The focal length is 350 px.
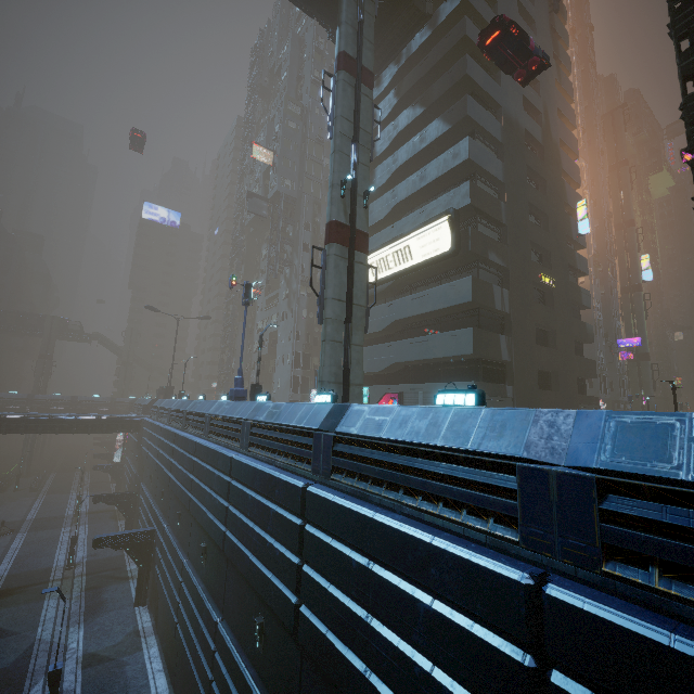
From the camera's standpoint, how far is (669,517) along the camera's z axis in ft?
12.5

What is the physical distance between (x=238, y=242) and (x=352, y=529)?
60.7 metres

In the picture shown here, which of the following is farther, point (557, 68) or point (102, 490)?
point (102, 490)

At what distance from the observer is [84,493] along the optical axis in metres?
50.9

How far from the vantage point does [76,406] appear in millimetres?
63281

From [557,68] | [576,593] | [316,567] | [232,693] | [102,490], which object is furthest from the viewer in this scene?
[102,490]

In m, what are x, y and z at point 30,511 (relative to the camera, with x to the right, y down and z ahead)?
(-38.60, 20.06, 42.38)

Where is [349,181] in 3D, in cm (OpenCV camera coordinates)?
(13, -775, 1627)

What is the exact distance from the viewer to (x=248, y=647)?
36.2ft

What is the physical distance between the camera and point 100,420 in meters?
37.2

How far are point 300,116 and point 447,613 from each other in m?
58.6

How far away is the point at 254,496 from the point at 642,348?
169 feet

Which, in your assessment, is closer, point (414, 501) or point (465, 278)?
point (414, 501)

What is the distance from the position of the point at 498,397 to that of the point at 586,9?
6511 centimetres

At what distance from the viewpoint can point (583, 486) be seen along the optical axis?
4480mm

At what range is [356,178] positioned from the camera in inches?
644

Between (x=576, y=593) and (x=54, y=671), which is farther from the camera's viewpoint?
(x=54, y=671)

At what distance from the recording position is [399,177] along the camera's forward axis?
27312 mm

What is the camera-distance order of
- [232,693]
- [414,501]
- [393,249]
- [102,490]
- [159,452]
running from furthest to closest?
[102,490], [159,452], [393,249], [232,693], [414,501]

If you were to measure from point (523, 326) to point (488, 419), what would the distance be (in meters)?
18.7

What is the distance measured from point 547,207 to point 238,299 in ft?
149

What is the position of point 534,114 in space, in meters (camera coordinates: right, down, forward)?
(15.30, -19.02, 28.38)

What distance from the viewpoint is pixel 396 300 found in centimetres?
2459
